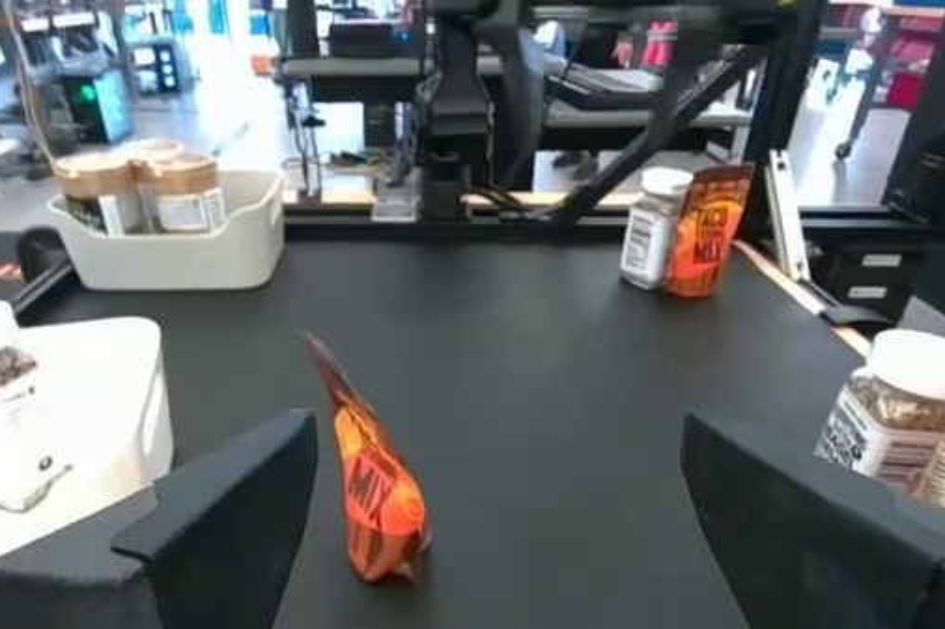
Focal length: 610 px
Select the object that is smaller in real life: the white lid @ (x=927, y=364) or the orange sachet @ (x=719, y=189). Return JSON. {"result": "white lid"}
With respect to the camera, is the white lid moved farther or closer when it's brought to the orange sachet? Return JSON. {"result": "farther"}
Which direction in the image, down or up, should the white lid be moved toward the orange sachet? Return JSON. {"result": "up"}
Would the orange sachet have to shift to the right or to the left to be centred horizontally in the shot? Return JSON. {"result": "left"}
